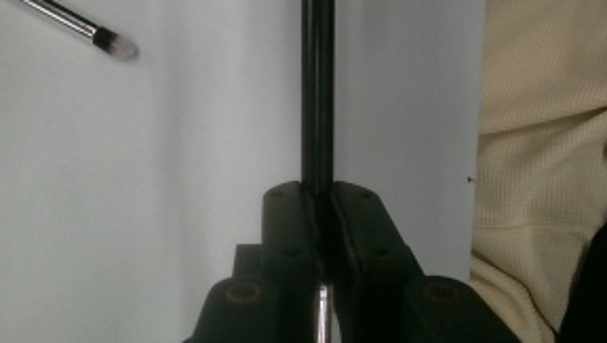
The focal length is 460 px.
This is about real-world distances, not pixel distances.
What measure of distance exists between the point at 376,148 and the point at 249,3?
0.072 metres

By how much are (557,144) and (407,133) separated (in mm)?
134

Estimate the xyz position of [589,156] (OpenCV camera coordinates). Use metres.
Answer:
(0.156, -0.008, 0.260)

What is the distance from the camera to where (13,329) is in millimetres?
144

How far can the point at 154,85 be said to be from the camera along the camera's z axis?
0.163 meters

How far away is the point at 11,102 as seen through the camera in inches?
6.05

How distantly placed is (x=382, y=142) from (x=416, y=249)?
42 mm

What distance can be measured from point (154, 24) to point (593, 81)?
231mm

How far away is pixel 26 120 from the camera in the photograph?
154mm

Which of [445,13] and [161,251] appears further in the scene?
[445,13]

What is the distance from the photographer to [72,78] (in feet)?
0.519

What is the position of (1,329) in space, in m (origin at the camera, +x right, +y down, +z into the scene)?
(-0.101, 0.053, 0.143)

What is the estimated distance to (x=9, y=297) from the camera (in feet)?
0.477

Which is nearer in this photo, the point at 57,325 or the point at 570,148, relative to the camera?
the point at 57,325

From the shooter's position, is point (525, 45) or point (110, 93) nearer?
point (110, 93)

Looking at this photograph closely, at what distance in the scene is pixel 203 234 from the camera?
15.9 centimetres

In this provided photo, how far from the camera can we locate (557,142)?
0.865 ft
